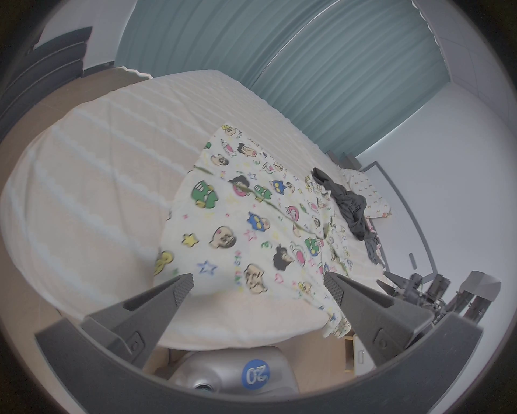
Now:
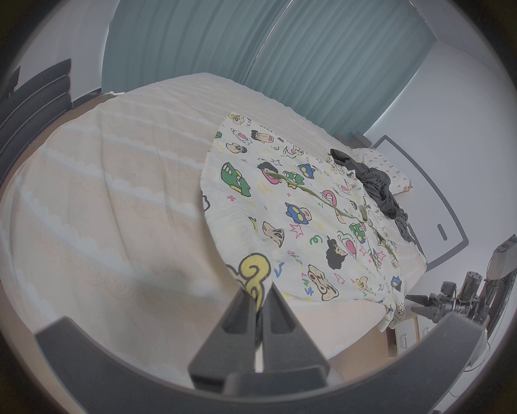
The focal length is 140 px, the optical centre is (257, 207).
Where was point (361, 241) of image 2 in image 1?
[313, 254]
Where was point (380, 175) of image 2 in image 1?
[357, 198]
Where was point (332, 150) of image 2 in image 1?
[315, 169]
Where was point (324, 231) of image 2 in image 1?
[278, 240]
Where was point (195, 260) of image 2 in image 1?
[171, 242]
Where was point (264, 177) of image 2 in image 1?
[233, 191]
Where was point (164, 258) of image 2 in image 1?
[151, 238]
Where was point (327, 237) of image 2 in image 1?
[278, 245]
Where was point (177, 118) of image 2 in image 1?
[177, 123]
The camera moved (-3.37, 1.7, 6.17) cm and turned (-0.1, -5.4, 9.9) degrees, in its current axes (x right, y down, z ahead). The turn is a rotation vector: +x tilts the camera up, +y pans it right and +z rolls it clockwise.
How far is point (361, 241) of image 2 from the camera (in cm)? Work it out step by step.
In image 1: (313, 254)
Lens distortion: too large to triangulate
Depth ~ 26.5 cm
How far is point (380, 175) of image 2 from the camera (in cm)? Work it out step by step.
In image 1: (357, 198)
Lens distortion: too large to triangulate
Depth ~ 56.2 cm
